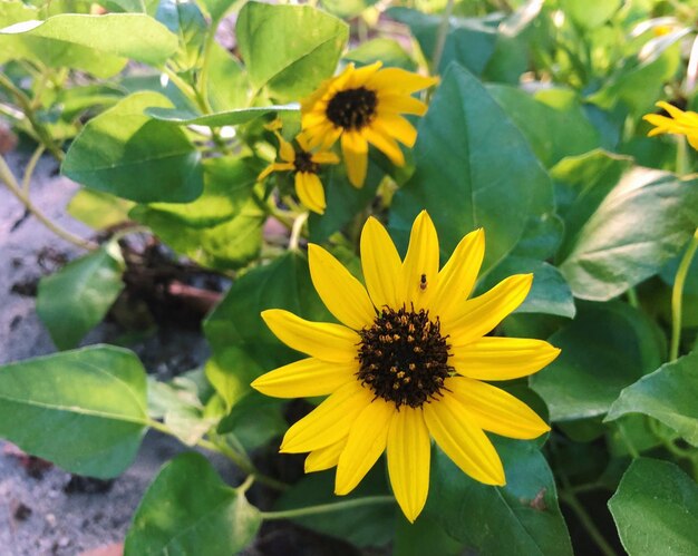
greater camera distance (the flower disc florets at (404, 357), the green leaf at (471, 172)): the green leaf
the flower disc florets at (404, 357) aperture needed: 2.0 centimeters
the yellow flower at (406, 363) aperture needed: 6.2 centimeters
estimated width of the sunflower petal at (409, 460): 0.8 centimeters
